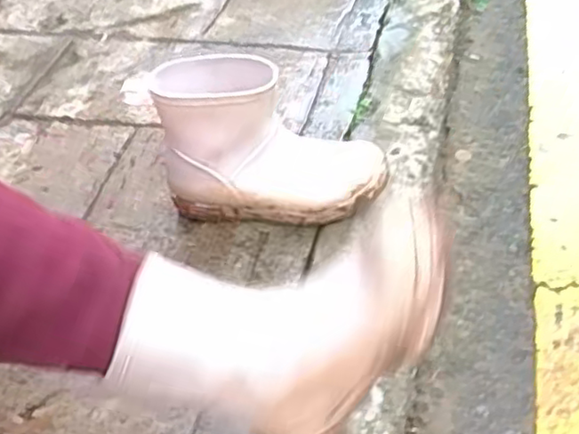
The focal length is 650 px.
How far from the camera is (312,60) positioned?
932 mm

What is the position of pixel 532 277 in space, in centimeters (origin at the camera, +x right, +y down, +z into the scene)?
(26.5, 6.6, 70.4)

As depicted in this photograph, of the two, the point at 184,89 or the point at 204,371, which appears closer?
the point at 204,371

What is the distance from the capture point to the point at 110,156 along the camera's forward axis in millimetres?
804

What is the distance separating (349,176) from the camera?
0.660 meters

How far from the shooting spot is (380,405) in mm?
546

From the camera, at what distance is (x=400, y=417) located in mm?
553

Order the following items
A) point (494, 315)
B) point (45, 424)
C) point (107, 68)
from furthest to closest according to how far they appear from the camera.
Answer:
point (107, 68) > point (494, 315) > point (45, 424)

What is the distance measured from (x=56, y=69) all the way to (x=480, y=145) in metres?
0.645

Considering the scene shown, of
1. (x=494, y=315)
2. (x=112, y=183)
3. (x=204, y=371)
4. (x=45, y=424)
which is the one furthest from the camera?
(x=112, y=183)

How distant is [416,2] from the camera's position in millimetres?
1048

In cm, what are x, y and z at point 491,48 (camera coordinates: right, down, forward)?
(33.3, -27.8, 105.5)

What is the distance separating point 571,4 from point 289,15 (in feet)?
1.694

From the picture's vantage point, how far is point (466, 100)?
3.124ft

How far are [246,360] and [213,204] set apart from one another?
302mm

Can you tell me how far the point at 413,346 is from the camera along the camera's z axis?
38.3 centimetres

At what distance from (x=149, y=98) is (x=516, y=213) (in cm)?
45.0

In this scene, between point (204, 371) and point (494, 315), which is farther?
point (494, 315)

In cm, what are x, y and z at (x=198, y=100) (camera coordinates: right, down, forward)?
(-8.3, -10.7, 59.3)

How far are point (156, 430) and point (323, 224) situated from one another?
26.5 cm

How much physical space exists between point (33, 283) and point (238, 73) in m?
0.335

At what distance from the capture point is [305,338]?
0.394 meters

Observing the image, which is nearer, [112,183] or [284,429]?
[284,429]
